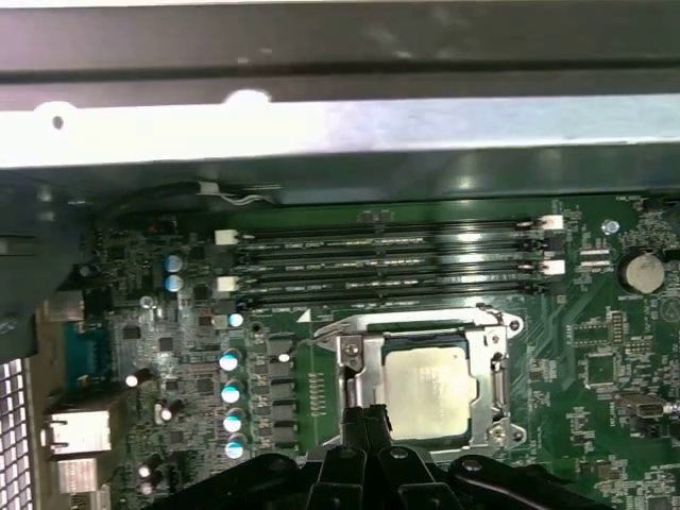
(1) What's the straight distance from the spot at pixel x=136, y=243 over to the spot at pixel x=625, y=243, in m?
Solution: Straight line: 0.243 m.
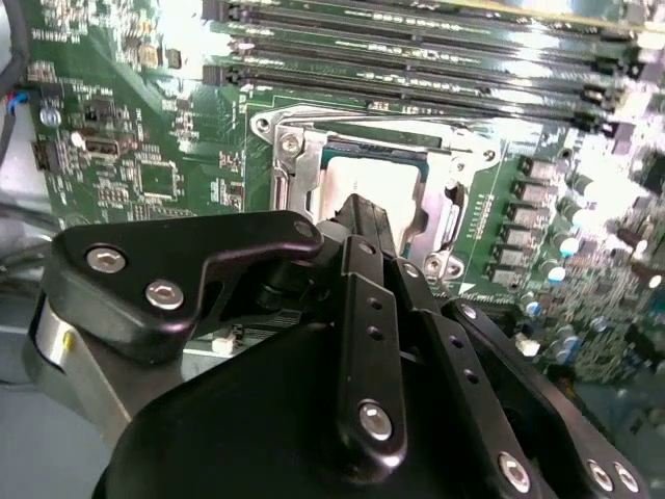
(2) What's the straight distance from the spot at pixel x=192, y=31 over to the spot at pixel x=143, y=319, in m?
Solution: Straight line: 0.128 m.
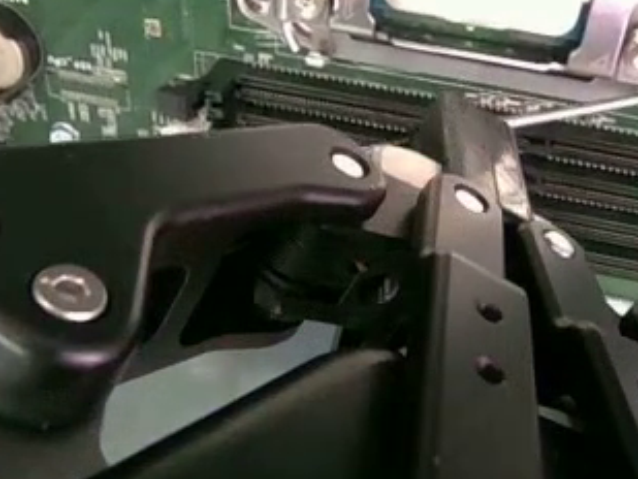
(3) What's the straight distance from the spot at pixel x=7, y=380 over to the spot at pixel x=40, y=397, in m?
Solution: Straight line: 0.003 m.
